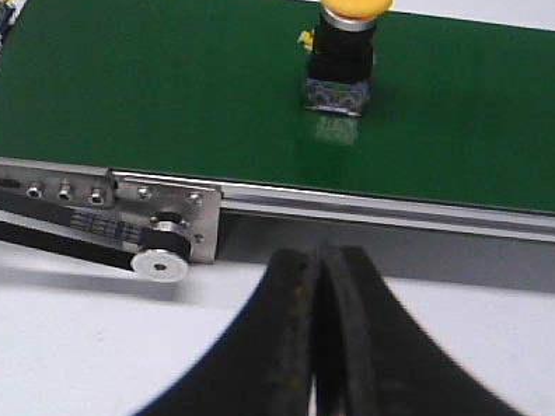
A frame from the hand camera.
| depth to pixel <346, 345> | 8.9 cm. |
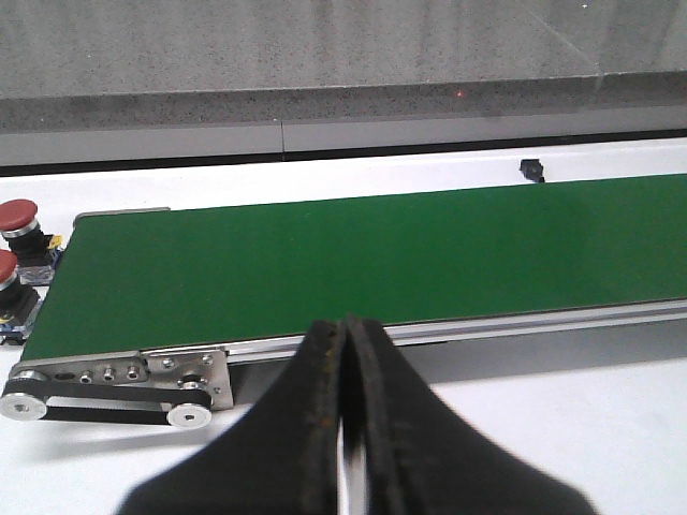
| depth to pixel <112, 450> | 36.1 cm. |
